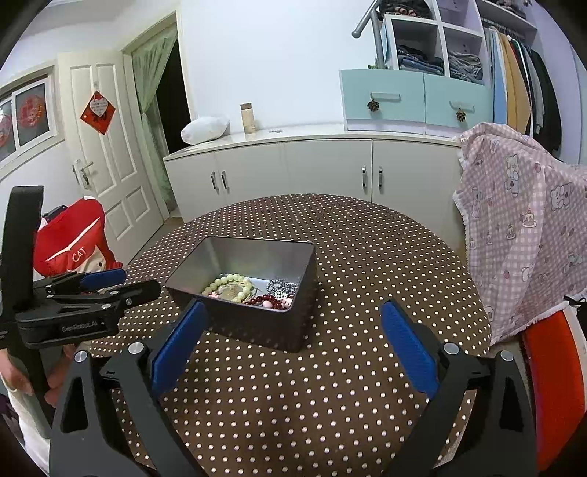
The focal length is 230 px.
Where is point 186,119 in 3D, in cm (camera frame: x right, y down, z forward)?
(-104.1, -117.2, 182.4)

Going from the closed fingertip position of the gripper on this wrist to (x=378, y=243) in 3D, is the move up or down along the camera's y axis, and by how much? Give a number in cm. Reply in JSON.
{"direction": "up", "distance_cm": 3.0}

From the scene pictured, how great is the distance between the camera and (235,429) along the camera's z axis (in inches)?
5.37

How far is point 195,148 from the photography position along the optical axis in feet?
3.635

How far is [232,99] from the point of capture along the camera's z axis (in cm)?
127.6

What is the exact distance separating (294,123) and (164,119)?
1.630 m

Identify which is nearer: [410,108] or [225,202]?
[410,108]

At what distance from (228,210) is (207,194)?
0.796m

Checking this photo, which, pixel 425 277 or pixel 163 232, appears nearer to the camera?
pixel 425 277

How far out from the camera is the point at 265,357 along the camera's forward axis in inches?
7.80

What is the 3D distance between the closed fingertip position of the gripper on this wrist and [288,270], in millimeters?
135

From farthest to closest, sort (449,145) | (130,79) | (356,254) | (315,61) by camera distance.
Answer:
(130,79) → (315,61) → (449,145) → (356,254)

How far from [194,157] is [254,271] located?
1035 mm

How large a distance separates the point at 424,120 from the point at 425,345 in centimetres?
103.0

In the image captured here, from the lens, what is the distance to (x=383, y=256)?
0.297 m

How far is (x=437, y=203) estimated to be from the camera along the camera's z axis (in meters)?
0.856

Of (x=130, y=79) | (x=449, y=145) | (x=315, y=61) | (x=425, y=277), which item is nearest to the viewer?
(x=425, y=277)

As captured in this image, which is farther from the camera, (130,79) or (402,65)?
(130,79)

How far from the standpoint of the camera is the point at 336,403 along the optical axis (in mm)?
151

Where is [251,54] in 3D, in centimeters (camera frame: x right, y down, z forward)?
(-26.1, -116.4, 106.2)

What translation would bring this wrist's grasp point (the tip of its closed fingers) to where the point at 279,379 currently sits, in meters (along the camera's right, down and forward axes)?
(-0.014, 0.090, 0.047)

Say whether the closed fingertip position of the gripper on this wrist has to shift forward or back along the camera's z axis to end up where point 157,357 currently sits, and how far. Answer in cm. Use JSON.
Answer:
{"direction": "back", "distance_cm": 6.5}

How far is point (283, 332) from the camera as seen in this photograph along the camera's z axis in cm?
18.0

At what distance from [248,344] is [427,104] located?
41.50 inches

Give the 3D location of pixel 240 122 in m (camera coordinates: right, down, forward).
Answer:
(-0.357, -0.795, 1.363)

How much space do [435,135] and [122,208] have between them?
225.8cm

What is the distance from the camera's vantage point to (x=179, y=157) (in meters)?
1.091
